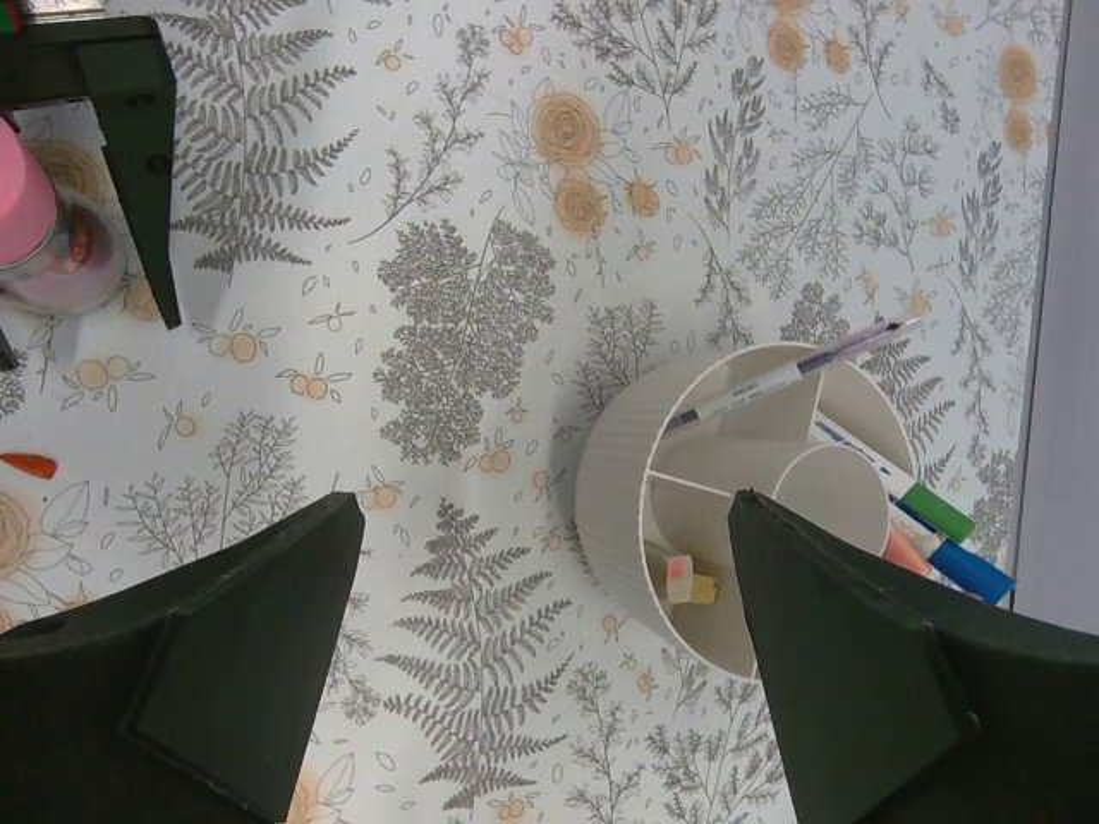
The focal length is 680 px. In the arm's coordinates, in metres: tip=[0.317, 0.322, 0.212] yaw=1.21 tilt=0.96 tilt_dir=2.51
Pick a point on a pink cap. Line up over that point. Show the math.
Pink cap: pixel (28, 198)
Going straight down, the gripper lands at: (405, 472)
Gap right in the image ≈ -0.124 m
Gap up in the image ≈ 0.082 m
Image right, in the arm's axes = (cos(yaw), sin(yaw)) = (cos(1.21), sin(1.21)) = (0.353, 0.936)
Image up, in the arm's axes = (-sin(yaw), cos(yaw)) = (-0.936, 0.353)
Move = gap right × image right + gap up × image up = -0.124 × (0.353, 0.936) + 0.082 × (-0.936, 0.353) = (-0.121, -0.087) m
Goal = tip + move = (0.317, 0.322) + (-0.121, -0.087) = (0.196, 0.235) m
Length of the move = √((-0.121)² + (-0.087)²) = 0.149 m
Lined up to begin with (within 0.02 m)? 0.149 ≥ 0.02, so no
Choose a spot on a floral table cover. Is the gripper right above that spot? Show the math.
Floral table cover: pixel (459, 215)
Going straight down, the gripper lands at: (405, 472)
Gap right in the image ≈ 0.024 m
Gap up in the image ≈ 0.129 m
Image right, in the arm's axes = (cos(yaw), sin(yaw)) = (cos(1.21), sin(1.21)) = (0.353, 0.936)
Image up, in the arm's axes = (-sin(yaw), cos(yaw)) = (-0.936, 0.353)
Move = gap right × image right + gap up × image up = 0.024 × (0.353, 0.936) + 0.129 × (-0.936, 0.353) = (-0.112, 0.068) m
Goal = tip + move = (0.317, 0.322) + (-0.112, 0.068) = (0.205, 0.390) m
Length of the move = √((-0.112)² + 0.068²) = 0.131 m
Lined up (within 0.02 m)? 0.131 ≥ 0.02, so no
